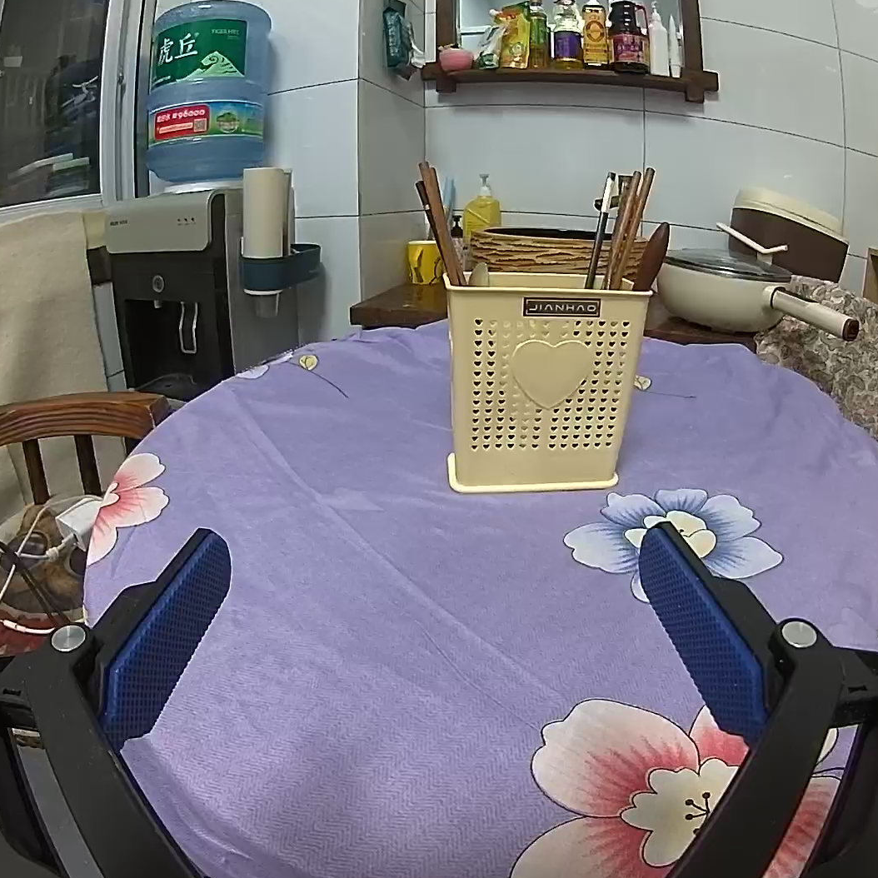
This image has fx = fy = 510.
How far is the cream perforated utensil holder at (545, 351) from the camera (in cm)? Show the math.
True size ≈ 13.2 cm
Edges: (451, 382), (633, 381)
Apparent size = √((633 - 451)² + (382 - 381)²) = 182 px
Depth = focal length × true size / apparent size = 510 × 13.2 / 182 = 37.0 cm
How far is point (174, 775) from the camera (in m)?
0.149
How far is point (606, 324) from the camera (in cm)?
33.3
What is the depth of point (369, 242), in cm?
108.5
